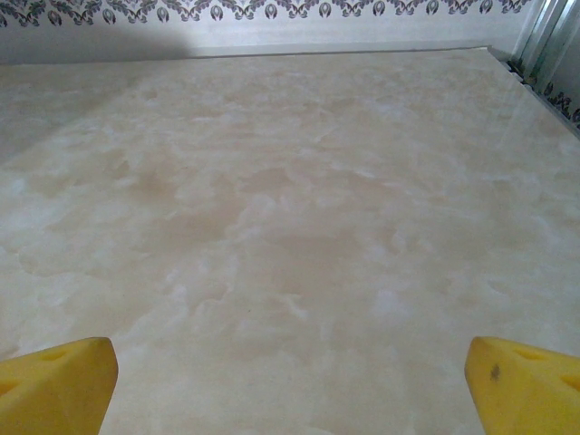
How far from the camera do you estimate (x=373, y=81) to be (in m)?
0.364

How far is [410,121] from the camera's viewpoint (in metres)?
0.312

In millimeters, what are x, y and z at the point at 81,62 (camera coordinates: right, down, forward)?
(-249, -189, 419)

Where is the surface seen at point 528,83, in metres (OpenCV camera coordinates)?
(0.280, -0.161, 0.413)

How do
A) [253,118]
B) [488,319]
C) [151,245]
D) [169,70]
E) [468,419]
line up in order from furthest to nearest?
[169,70] → [253,118] → [151,245] → [488,319] → [468,419]

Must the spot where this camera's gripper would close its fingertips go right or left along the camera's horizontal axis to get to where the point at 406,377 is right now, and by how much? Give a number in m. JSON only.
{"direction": "right", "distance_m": 0.053}

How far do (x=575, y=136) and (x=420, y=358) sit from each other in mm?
258

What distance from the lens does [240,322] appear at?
0.606 ft

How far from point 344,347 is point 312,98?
245 mm

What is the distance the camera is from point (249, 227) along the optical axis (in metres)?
0.230

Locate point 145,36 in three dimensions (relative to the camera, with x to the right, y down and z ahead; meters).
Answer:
(-0.165, -0.210, 0.402)

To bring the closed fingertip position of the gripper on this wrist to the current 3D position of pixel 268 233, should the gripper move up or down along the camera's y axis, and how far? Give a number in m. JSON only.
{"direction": "up", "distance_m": 0.028}

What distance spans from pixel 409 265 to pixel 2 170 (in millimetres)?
307

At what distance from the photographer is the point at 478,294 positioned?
0.194 meters

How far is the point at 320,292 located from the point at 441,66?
0.317 m

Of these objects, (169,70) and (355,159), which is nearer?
(355,159)

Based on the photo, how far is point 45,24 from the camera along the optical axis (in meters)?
0.389

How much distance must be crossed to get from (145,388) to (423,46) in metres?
0.448

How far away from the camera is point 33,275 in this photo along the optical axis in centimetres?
20.7

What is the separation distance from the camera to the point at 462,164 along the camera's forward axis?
0.271 meters

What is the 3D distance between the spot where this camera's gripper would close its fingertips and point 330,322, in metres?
0.094

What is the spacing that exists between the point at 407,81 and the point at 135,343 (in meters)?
0.339

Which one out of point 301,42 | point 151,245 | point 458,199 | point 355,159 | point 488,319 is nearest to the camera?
point 488,319

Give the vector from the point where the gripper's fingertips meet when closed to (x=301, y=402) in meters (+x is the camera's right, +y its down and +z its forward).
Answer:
(0.004, 0.045, 0.064)

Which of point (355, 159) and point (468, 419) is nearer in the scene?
point (468, 419)

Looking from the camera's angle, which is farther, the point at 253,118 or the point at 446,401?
the point at 253,118

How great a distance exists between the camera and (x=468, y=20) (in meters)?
0.403
